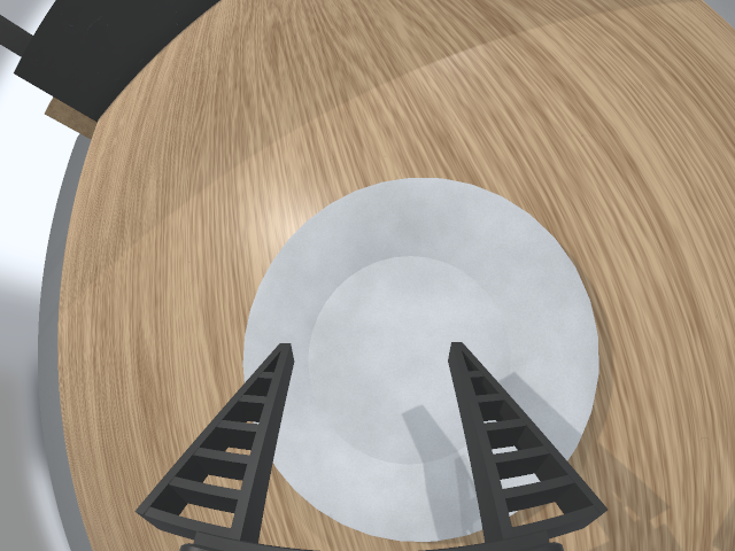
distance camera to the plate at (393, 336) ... 18.3 centimeters
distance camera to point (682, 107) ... 13.8 centimeters
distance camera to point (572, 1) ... 18.6 centimeters
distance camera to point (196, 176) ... 30.4 centimeters
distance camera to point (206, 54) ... 39.6 centimeters
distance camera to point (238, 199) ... 26.6 centimeters
